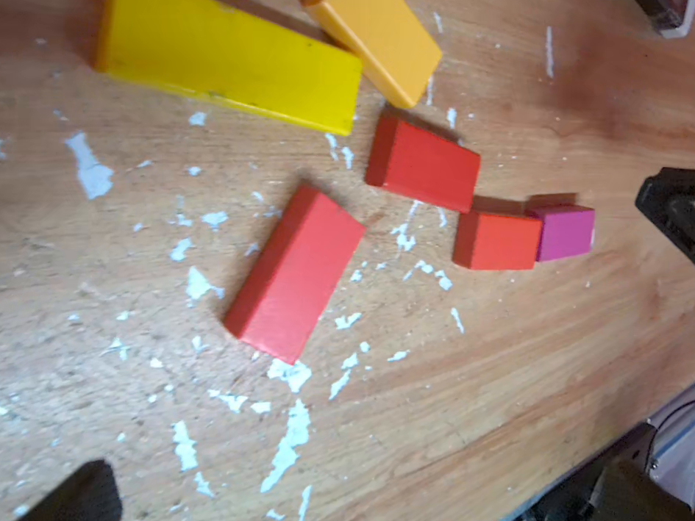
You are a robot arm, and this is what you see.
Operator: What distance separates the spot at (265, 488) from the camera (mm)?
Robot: 226 mm
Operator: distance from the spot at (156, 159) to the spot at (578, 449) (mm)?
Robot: 396 mm
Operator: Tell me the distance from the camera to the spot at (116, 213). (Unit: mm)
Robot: 161 mm
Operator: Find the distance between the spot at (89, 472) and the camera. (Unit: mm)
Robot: 96 mm
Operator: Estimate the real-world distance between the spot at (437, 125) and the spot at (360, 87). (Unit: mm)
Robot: 52 mm
